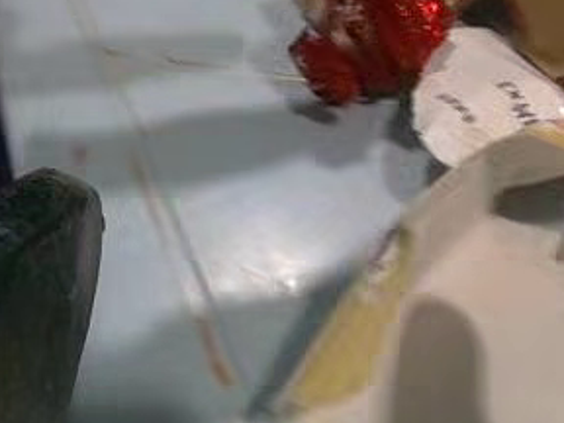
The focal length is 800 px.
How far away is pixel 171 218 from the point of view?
0.195 metres

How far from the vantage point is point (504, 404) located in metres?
0.146

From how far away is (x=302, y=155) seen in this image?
210 millimetres

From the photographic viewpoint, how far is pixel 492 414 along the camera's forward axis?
0.476ft

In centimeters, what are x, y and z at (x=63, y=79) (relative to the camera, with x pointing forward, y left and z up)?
(24.4, 6.7, 4.1)

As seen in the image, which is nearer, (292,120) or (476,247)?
(476,247)

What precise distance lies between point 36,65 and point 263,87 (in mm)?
75

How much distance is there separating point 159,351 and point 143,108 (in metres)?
0.087

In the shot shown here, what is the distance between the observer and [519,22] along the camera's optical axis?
22.9cm

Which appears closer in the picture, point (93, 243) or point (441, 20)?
point (93, 243)

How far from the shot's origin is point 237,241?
188 mm

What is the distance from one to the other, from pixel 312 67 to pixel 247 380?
0.290 ft

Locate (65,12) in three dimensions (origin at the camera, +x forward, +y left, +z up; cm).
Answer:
(27.3, 7.5, 6.9)

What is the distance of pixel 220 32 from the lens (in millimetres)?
256

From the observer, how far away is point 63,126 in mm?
226

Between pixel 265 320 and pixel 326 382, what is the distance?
4.3 centimetres

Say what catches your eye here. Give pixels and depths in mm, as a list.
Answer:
- pale paper scrap (502, 345): 155 mm

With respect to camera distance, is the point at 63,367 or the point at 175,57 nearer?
the point at 63,367
